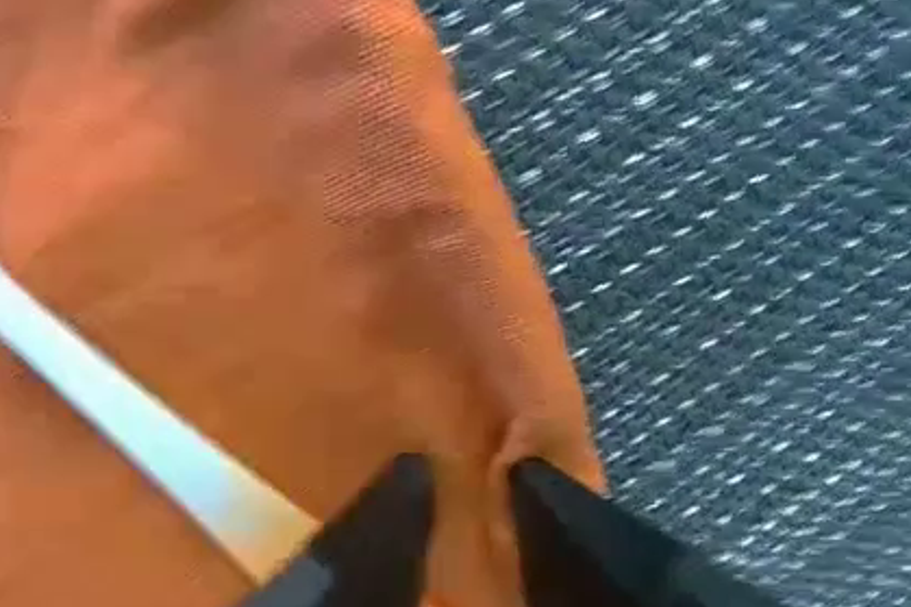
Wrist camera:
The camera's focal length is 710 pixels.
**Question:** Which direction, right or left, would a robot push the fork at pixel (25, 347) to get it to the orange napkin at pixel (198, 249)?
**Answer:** Right

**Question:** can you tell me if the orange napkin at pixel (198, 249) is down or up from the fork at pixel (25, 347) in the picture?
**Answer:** Up

